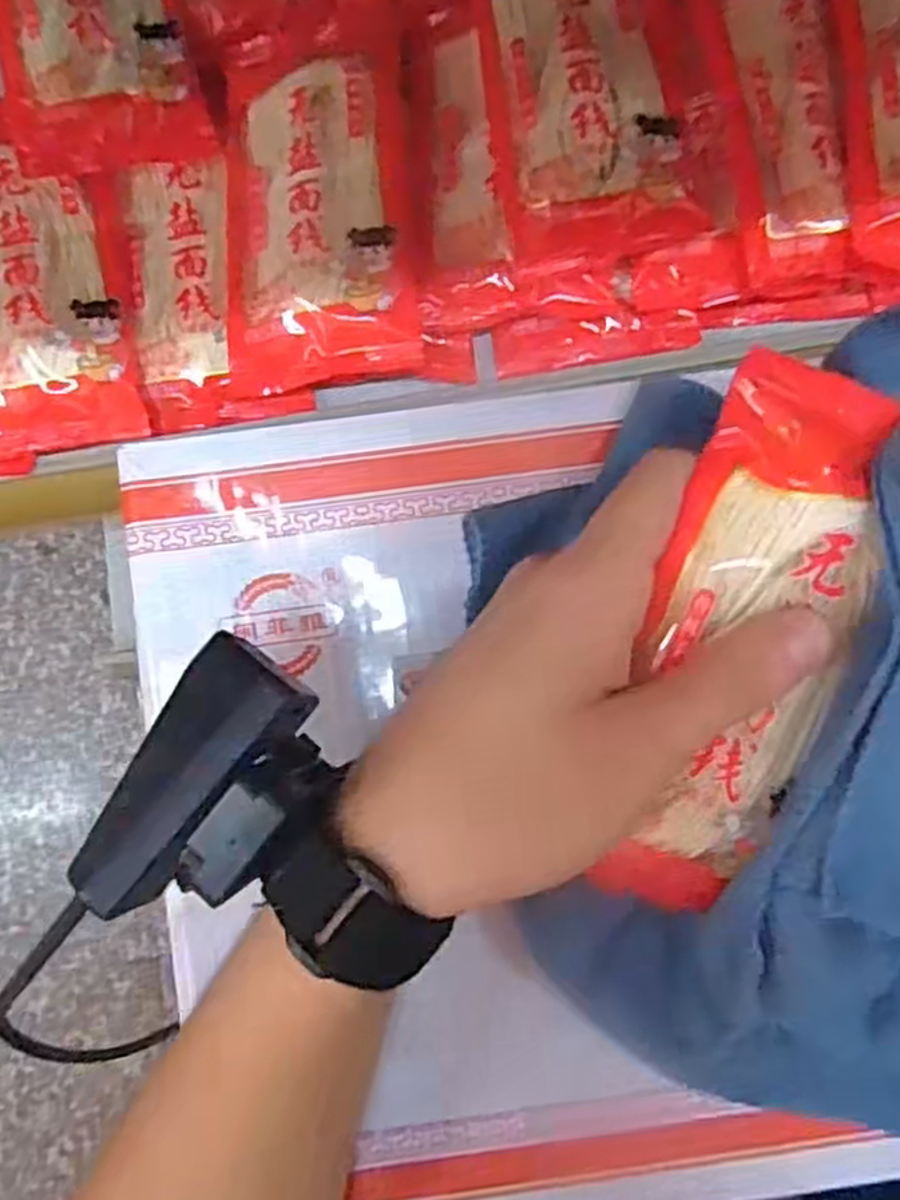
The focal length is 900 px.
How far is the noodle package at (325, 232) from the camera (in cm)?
37.1
